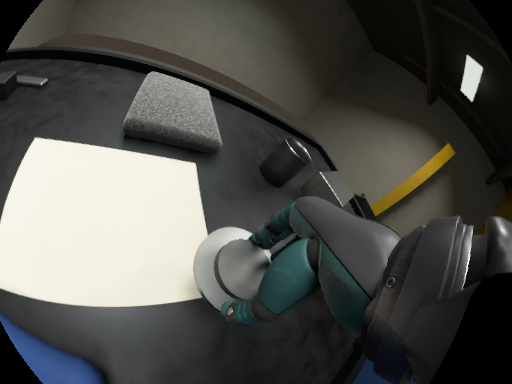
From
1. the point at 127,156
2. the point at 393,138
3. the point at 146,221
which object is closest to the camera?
the point at 146,221

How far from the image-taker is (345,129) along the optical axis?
4935mm

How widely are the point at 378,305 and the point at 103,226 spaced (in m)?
0.259

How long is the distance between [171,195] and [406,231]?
5.231m

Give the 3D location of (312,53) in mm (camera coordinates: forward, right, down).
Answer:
(3936, 1748, -4285)

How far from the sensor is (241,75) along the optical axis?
4.186 metres

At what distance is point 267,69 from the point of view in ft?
13.809

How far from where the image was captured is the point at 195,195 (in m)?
0.282

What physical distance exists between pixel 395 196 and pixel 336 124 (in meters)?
3.179

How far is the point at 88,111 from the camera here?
0.204 metres

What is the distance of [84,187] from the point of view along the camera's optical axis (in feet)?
0.510

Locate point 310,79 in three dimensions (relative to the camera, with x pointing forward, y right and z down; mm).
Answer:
(4814, 1854, -3828)

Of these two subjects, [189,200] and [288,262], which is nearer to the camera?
[288,262]

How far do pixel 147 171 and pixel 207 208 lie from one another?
0.121 m

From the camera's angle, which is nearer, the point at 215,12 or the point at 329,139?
the point at 215,12

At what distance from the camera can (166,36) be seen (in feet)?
8.217

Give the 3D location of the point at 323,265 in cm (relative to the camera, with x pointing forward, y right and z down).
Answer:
(6.4, 2.8, 3.0)

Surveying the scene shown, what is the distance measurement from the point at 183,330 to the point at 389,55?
24.013 ft

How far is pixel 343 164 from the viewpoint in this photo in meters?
4.957

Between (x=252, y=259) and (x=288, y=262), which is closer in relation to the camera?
(x=288, y=262)

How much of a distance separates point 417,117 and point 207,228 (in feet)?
19.363

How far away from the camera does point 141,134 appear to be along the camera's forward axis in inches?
9.87

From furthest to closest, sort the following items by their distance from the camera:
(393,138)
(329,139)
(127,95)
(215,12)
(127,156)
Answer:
(329,139)
(393,138)
(215,12)
(127,95)
(127,156)
